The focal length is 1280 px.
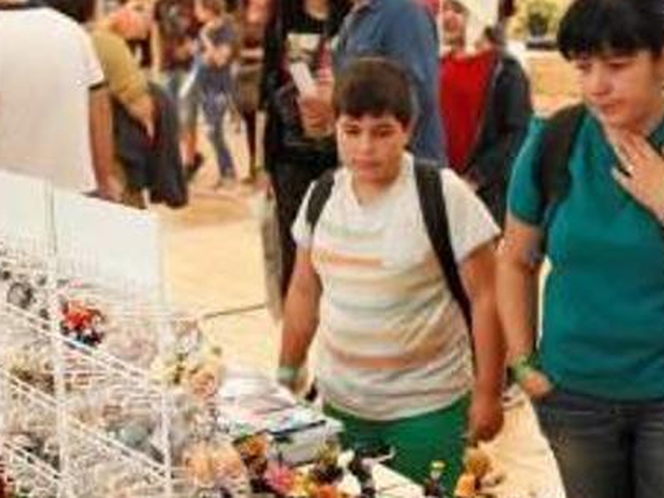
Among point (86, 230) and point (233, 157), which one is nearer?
point (86, 230)

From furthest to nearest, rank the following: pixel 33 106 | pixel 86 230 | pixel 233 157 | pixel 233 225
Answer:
pixel 233 157
pixel 233 225
pixel 33 106
pixel 86 230

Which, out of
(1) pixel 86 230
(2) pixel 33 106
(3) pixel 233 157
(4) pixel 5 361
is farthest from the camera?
(3) pixel 233 157

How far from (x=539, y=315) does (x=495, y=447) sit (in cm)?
193

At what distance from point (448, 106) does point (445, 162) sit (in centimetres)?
40

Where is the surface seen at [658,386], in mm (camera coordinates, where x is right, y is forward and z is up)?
(538, 2100, -227)

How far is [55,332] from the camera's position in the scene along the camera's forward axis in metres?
1.73

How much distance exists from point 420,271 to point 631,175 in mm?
562

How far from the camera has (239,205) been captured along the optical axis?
8964 millimetres

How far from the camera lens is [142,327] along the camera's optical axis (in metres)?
1.65

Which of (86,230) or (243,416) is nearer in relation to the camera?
(86,230)

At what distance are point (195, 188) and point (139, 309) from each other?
26.3 feet

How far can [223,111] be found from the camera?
10.1 meters

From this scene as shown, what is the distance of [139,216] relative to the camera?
4.97 feet

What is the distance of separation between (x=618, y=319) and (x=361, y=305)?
1.82 ft

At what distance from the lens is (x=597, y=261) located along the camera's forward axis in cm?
211

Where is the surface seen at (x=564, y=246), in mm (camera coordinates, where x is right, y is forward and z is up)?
(390, 2143, 4)

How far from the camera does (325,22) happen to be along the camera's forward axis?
14.4ft

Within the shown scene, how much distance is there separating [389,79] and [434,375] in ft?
1.89

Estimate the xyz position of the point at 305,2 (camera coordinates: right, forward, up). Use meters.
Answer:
(-0.09, 4.42, 0.85)

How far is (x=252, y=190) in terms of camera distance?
30.0 ft

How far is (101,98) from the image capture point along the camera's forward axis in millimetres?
4382

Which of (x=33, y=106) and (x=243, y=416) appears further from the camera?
(x=33, y=106)
